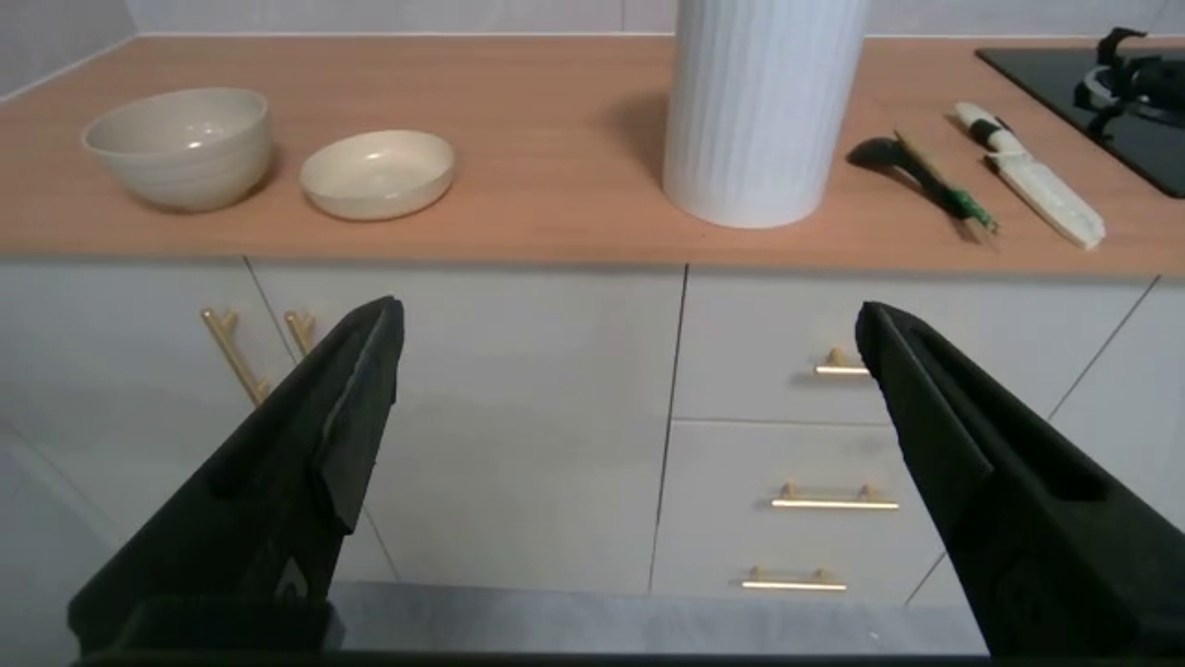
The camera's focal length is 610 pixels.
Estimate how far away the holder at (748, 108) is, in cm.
45.5
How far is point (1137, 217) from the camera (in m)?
0.525
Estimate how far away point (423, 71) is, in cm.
77.1
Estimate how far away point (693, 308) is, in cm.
53.5
